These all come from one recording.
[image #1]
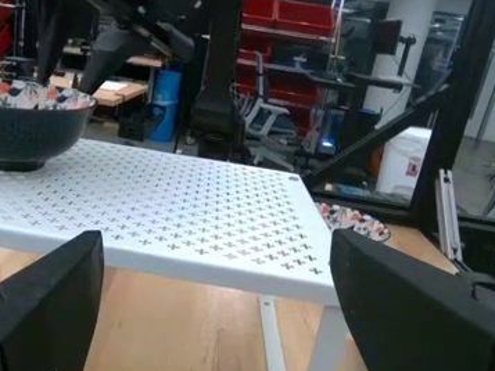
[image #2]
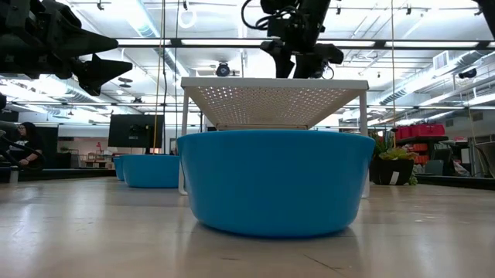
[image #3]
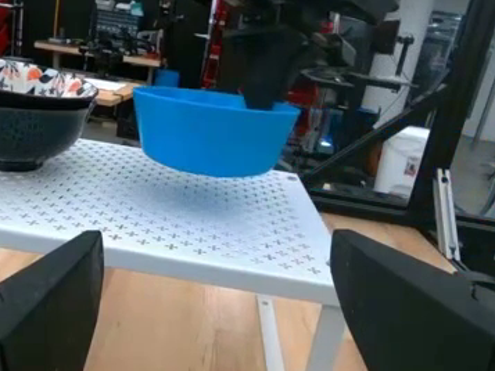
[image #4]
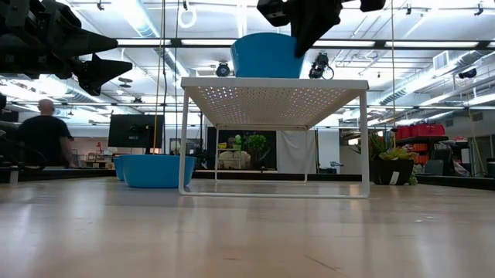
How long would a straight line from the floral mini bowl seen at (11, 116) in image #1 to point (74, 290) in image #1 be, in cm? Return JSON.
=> {"estimate_cm": 23.2}
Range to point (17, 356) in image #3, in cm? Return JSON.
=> {"estimate_cm": 5.8}
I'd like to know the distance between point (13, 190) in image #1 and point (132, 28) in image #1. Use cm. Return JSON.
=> {"estimate_cm": 16.6}
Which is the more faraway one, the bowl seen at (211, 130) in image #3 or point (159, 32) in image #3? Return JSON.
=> {"estimate": "point (159, 32) in image #3"}
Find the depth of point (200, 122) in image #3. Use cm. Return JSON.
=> {"estimate_cm": 27.8}
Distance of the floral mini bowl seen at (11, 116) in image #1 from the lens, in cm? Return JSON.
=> {"estimate_cm": 26.8}
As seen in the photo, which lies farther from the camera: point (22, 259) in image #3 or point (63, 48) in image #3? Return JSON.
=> {"estimate": "point (63, 48) in image #3"}
